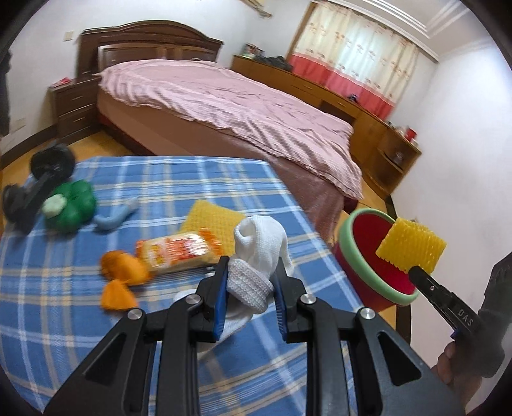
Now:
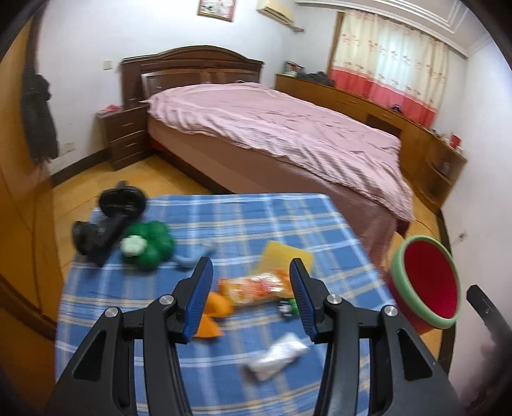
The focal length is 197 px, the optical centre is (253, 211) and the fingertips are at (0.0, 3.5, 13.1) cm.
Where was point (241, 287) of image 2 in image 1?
[159, 249]
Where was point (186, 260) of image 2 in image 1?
[105, 220]
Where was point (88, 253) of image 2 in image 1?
[15, 220]
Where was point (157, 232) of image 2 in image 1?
[79, 191]
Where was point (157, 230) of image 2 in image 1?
[79, 189]
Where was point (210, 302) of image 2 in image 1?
[124, 266]
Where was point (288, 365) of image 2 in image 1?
[220, 346]
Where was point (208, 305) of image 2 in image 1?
[122, 270]
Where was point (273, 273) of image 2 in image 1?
[197, 234]
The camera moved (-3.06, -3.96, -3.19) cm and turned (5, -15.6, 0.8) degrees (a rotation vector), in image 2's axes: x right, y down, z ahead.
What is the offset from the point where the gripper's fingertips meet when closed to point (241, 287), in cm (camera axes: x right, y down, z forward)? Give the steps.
In image 1: (159, 249)
Lens distortion: too large to triangulate
Depth by eye ≈ 24.6 cm
Right of the camera ≈ -1.7 cm
Down from the camera ≈ 10.0 cm
From the fingertips = (right, down, depth) - fingertips = (-1.7, 10.0, 24.6) - (0.0, 3.5, 13.1) = (-1.7, 6.5, 11.5) cm
Would closing now pinch that exact spot? no
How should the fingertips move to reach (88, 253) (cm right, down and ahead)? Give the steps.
In image 1: (15, 220)
Lens distortion: too large to triangulate
Depth by eye ≈ 21.4 cm
Right of the camera ≈ -25.1 cm
Down from the camera ≈ 6.4 cm
From the fingertips = (right, down, depth) - fingertips = (-25.1, 6.4, 21.4) - (0.0, 3.5, 13.1) = (-25.1, 2.9, 8.3) cm
Would closing now pinch that exact spot? no
